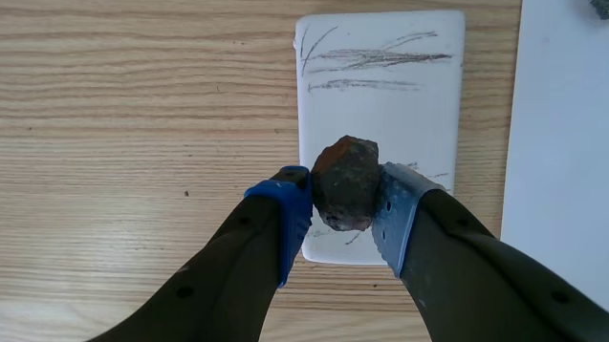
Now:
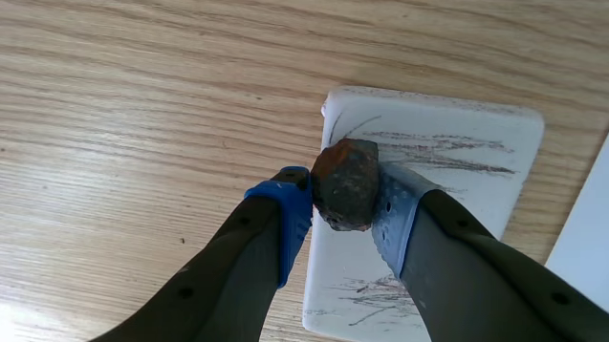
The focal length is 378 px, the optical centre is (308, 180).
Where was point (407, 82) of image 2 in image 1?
[356, 10]
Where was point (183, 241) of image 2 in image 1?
[187, 194]
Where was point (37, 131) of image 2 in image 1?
[61, 105]
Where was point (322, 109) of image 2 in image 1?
[293, 43]
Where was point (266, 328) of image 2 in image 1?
hidden
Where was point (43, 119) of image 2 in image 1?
[66, 93]
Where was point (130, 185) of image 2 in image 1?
[139, 144]
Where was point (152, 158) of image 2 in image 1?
[158, 113]
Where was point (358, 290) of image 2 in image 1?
hidden
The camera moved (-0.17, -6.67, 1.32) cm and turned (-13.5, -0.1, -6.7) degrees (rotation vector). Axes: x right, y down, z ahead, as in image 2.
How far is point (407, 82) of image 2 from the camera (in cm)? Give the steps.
Same point in image 1: (356, 10)
Lens distortion: small
Corrected for the turn = (356, 10) rotated by (13.5, 0.1, 6.7) degrees = (392, -104)
Parallax in y = -104 - 82 = -186 px
Pixels from centre = -104 - 180 = -284 px
Depth = (focal length * move down - pixels from centre * move ahead) / parallax = (378 * (-6.67) - (-284) * 1.32) / (-186) = (-2521.26 - (-374.88)) / (-186) = -2146.38 / (-186) = 11.5 cm
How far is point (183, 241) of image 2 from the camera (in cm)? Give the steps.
Same point in image 1: (187, 194)
Lens distortion: small
Corrected for the turn = (187, 194) rotated by (13.5, 0.1, 6.7) degrees = (189, 89)
Parallax in y = 89 - 241 = -152 px
Pixels from centre = 89 - 180 = -91 px
Depth = (focal length * move down - pixels from centre * move ahead) / parallax = (378 * (-6.67) - (-91) * 1.32) / (-152) = (-2521.26 - (-120.12)) / (-152) = -2401.14 / (-152) = 15.8 cm
